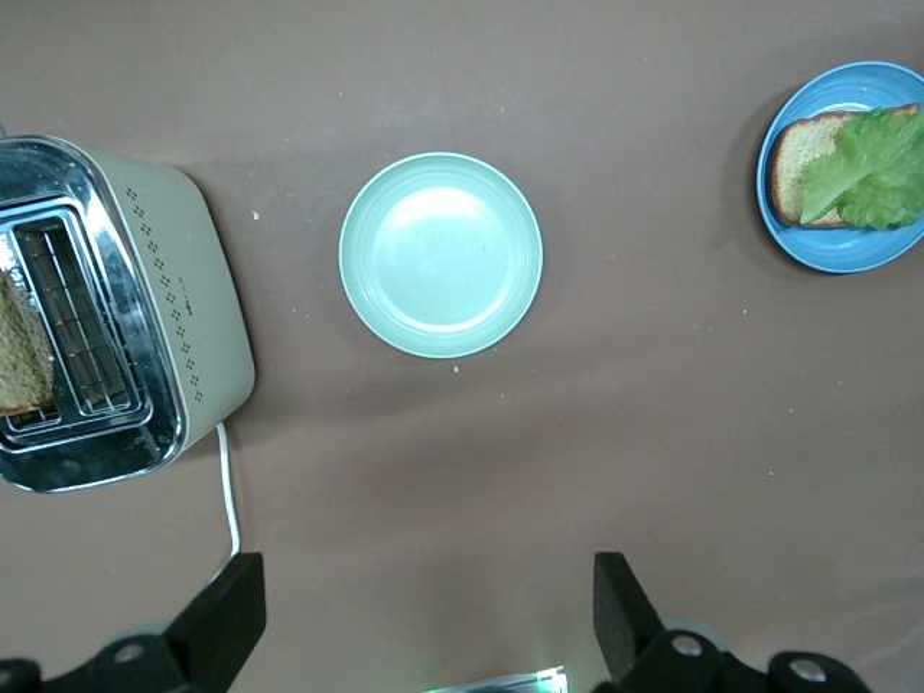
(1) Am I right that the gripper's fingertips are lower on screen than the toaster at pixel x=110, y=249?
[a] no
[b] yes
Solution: [b] yes
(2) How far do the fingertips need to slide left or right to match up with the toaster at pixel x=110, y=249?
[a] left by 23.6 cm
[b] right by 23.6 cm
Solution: [a] left by 23.6 cm
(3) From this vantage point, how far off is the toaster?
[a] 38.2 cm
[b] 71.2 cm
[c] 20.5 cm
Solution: [a] 38.2 cm
